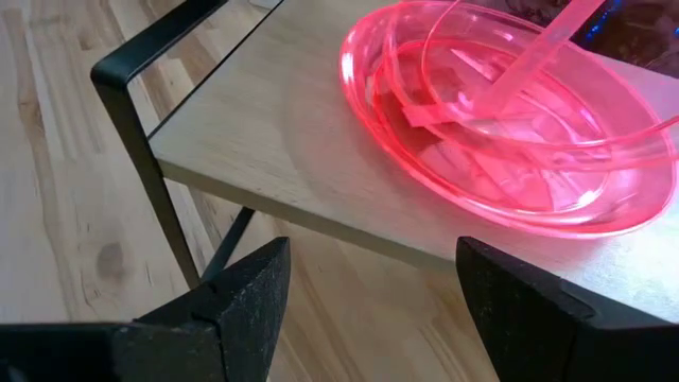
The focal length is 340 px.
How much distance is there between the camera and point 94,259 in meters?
0.241

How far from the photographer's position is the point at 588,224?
0.129 metres

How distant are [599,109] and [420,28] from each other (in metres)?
0.103

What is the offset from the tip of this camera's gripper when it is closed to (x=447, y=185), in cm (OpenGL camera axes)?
(2.8, 2.1, -2.4)

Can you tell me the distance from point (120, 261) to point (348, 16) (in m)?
0.227

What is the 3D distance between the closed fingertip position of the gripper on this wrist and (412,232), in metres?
0.018

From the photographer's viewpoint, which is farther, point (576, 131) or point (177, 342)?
point (576, 131)

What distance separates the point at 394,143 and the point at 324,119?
3.2cm

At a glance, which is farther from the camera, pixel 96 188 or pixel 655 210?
pixel 96 188

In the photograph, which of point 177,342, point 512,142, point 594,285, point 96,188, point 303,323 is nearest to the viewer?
point 177,342

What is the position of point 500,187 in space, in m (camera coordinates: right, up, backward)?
(0.062, 0.002, -0.140)

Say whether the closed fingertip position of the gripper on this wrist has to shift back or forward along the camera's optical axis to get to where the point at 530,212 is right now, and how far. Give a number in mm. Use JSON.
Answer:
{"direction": "forward", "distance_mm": 22}

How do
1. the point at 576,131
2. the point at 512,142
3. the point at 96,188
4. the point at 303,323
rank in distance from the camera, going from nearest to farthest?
the point at 512,142, the point at 576,131, the point at 303,323, the point at 96,188

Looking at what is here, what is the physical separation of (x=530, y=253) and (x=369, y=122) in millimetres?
80

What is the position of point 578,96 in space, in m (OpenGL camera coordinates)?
(0.125, 0.051, -0.185)

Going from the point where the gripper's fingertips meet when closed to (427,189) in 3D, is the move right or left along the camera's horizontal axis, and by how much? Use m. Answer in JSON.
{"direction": "right", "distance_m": 0.021}

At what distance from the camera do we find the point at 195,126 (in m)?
0.134

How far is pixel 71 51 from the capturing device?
0.363 m

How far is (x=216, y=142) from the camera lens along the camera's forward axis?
0.431 feet

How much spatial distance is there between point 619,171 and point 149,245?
0.290 m

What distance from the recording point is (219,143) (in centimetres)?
13.1

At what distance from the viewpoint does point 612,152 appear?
154mm

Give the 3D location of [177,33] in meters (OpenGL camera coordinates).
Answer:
(-0.056, 0.052, -0.114)

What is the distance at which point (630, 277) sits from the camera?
126 millimetres

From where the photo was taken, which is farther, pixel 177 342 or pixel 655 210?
pixel 655 210

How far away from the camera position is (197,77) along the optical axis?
1.219ft

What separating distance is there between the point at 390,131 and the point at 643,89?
18.5cm
